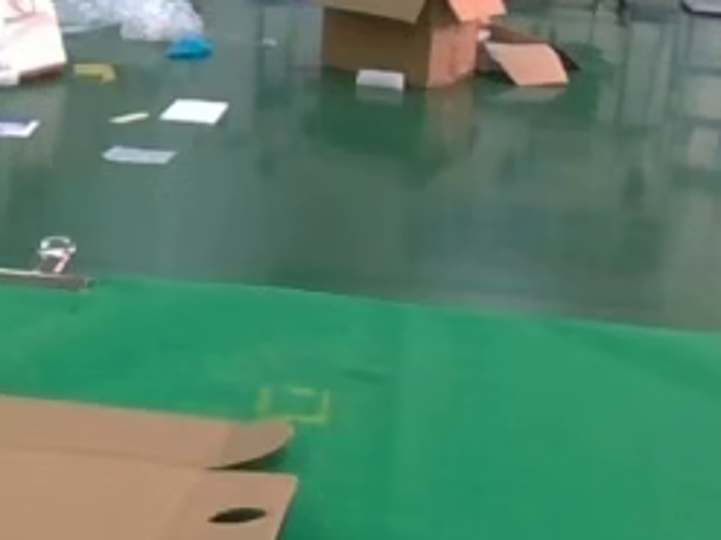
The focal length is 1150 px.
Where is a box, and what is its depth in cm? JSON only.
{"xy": [401, 24], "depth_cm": 402.2}
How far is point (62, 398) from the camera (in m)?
0.626
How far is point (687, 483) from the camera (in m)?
0.579
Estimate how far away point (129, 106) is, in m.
3.655
